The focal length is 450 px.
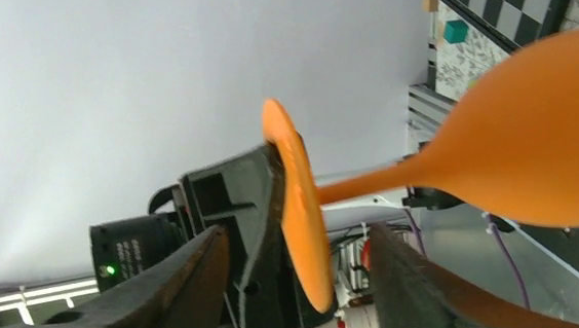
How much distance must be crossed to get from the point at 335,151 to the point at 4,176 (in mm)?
611

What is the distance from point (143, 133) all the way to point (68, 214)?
217mm

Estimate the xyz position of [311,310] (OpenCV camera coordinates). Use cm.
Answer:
(1.2, 7.9, 23.7)

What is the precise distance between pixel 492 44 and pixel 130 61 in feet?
1.871

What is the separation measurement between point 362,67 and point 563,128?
0.720m

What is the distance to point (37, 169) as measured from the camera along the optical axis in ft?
2.634

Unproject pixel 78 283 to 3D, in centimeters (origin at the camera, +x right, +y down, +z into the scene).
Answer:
(-41.7, 23.6, 87.7)

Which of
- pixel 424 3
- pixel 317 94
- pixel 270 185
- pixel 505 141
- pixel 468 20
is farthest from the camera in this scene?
pixel 317 94

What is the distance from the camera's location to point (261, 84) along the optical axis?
82.1 centimetres

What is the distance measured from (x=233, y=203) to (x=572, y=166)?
14.8cm

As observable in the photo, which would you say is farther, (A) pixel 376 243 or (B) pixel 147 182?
(B) pixel 147 182

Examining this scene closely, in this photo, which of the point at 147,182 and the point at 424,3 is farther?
the point at 147,182

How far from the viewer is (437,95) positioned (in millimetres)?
779

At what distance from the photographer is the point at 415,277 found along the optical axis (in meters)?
0.093

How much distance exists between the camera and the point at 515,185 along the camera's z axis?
0.506 feet

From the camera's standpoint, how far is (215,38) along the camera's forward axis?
778 mm

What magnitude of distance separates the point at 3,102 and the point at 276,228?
0.746m

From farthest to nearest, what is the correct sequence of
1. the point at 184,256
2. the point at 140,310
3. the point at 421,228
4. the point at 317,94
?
the point at 421,228 > the point at 317,94 > the point at 184,256 > the point at 140,310

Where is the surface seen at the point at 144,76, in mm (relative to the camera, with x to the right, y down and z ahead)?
(-252, -151, 779)

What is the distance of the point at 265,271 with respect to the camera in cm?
21.2

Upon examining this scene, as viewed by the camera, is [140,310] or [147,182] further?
[147,182]

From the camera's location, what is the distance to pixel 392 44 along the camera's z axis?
2.752 feet

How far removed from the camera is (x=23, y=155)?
2.592 ft
